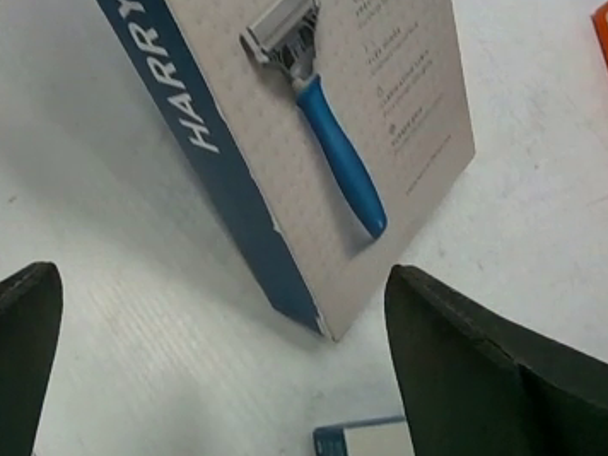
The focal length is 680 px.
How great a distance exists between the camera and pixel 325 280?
0.258 meters

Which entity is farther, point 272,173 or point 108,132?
point 108,132

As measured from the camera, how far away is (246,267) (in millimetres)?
293

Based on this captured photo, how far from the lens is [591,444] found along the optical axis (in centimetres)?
6.8

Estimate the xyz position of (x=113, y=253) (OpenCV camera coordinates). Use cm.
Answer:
(-8.0, 1.1, 27.7)

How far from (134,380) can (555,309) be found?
19.8 cm

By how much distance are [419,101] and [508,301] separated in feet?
0.378

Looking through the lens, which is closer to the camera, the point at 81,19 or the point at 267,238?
the point at 267,238

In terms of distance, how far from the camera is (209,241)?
0.955ft

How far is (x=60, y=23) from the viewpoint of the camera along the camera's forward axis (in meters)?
0.298

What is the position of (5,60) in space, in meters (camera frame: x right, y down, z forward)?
(-0.134, -0.075, 0.285)

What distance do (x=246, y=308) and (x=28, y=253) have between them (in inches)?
3.70

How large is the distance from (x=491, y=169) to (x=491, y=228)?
0.031m

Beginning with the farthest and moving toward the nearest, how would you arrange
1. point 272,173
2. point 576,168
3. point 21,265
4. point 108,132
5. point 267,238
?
point 576,168, point 108,132, point 21,265, point 267,238, point 272,173

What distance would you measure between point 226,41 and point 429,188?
14.6 centimetres

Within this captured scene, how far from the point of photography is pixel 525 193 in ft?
1.139

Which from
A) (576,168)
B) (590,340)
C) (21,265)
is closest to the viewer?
(21,265)

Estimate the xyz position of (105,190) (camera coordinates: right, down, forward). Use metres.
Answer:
(-0.086, -0.016, 0.283)

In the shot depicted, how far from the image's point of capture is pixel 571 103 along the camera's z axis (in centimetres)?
37.3

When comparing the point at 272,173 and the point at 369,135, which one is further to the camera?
the point at 369,135

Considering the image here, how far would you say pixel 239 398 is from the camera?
10.92 inches

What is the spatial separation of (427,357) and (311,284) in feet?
0.433

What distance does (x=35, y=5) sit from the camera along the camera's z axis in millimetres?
296
